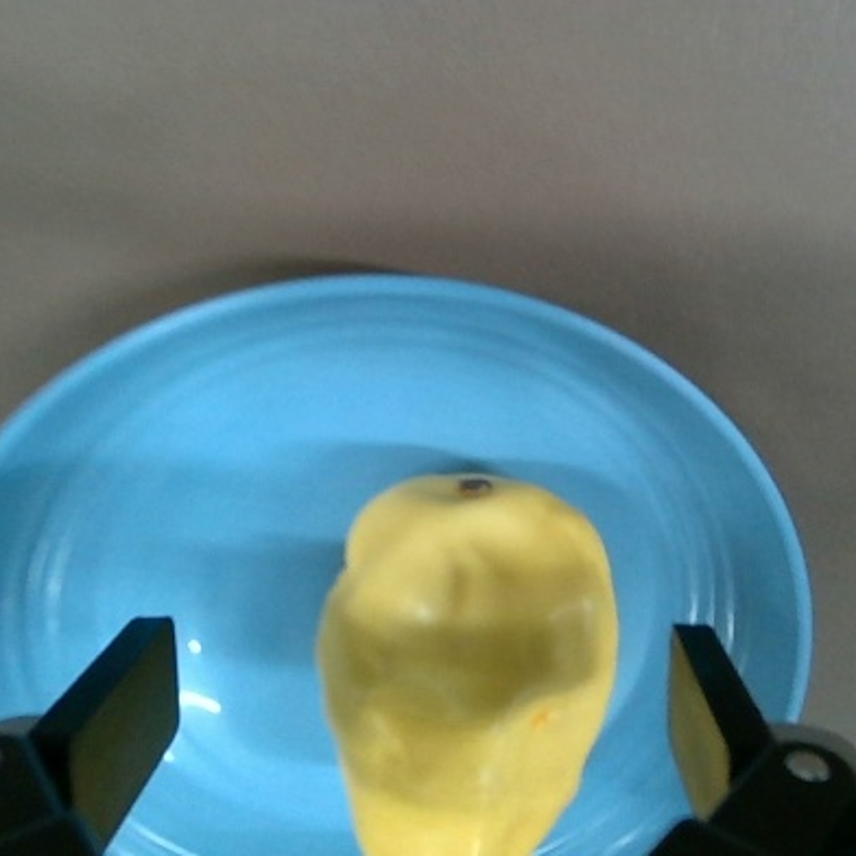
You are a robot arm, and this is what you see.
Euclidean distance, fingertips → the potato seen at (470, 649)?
I estimate 1.4cm.

